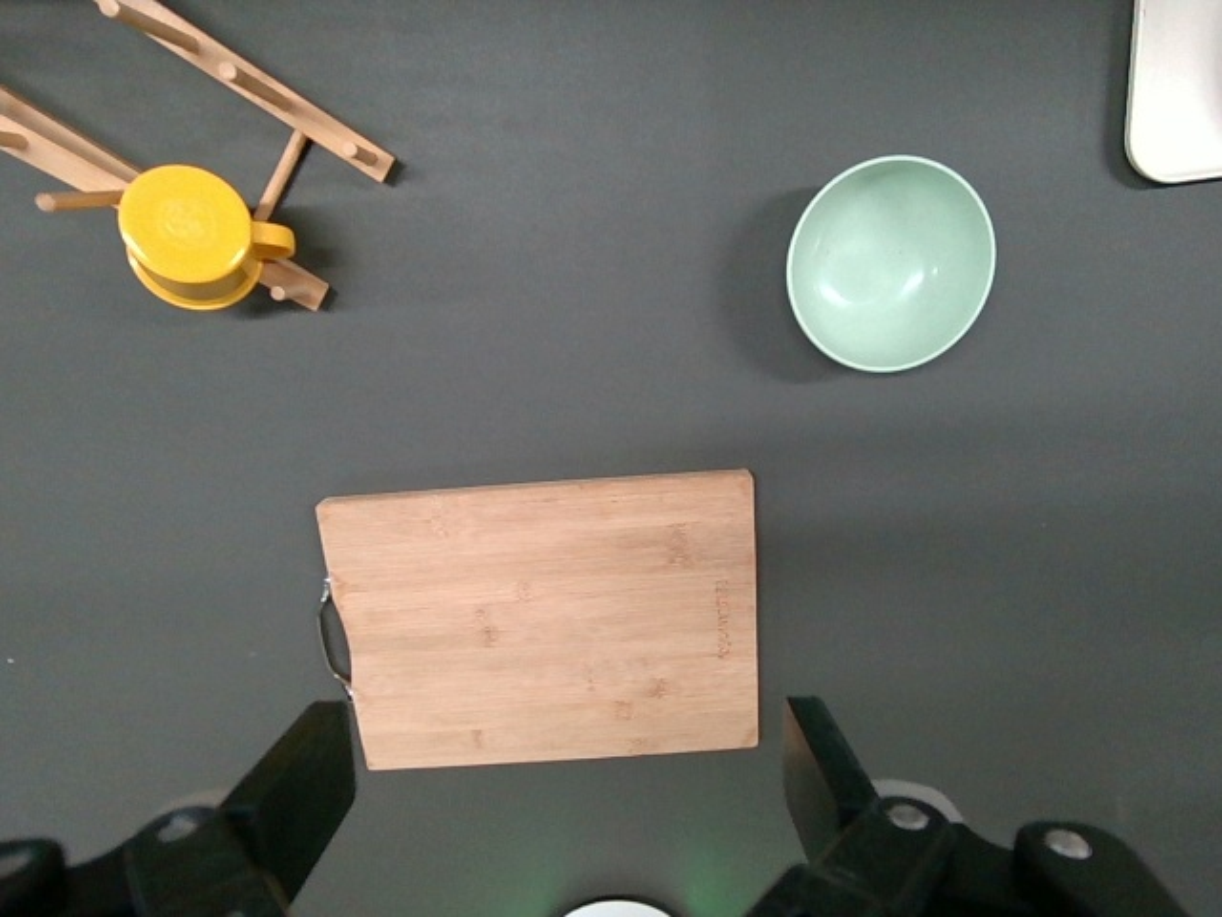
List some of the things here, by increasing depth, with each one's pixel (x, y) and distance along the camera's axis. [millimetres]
1. yellow mug: [189, 237]; 417 mm
2. wooden mug rack: [96, 174]; 466 mm
3. light green bowl: [890, 264]; 512 mm
4. wooden cutting board: [592, 618]; 582 mm

